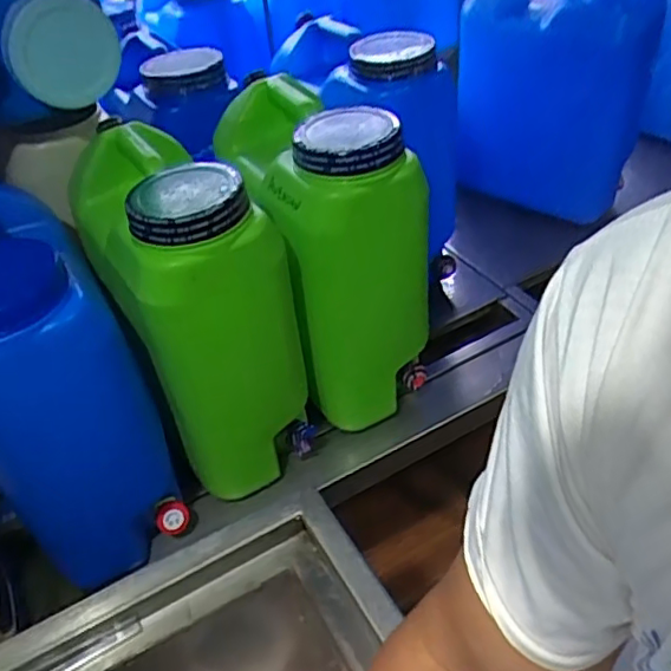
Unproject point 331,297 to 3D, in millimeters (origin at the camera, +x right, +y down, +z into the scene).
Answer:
(-5, -48, 845)

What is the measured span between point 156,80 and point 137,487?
24.66 inches

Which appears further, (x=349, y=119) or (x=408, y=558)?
(x=408, y=558)

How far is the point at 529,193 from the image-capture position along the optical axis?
4.296 ft

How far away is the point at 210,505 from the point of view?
93.9 cm

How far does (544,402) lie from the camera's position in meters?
0.29

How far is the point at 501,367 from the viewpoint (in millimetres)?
1098

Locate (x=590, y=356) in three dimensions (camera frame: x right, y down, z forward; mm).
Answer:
(99, 8, 263)

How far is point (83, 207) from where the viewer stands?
832mm

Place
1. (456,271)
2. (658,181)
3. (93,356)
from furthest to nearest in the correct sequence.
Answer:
(658,181), (456,271), (93,356)

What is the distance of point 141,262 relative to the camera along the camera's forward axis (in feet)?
2.25

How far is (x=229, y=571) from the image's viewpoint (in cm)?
59.7

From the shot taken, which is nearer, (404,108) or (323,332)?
(323,332)

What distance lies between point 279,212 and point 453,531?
110.9 cm

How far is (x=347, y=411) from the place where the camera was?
3.197 ft

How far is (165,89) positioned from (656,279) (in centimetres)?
97.4

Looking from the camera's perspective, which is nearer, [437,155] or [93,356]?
[93,356]

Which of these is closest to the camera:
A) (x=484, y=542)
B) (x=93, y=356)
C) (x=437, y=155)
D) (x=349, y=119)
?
(x=484, y=542)

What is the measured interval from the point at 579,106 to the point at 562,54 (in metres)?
0.10

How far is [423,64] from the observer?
38.54 inches

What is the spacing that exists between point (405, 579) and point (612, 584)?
1350 mm

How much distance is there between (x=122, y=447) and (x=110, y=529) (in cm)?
13.0

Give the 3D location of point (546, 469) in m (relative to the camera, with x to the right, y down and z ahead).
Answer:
(0.090, 0.057, 0.289)
